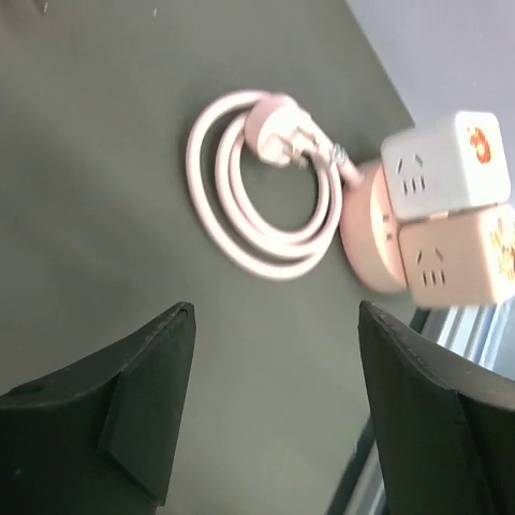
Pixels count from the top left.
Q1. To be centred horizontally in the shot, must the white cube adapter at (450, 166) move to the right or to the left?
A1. Left

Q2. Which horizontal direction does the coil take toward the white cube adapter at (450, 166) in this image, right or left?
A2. Right

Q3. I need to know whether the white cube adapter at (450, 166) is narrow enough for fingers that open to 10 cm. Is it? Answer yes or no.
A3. Yes

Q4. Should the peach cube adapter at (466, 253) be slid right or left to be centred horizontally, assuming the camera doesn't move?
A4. Left

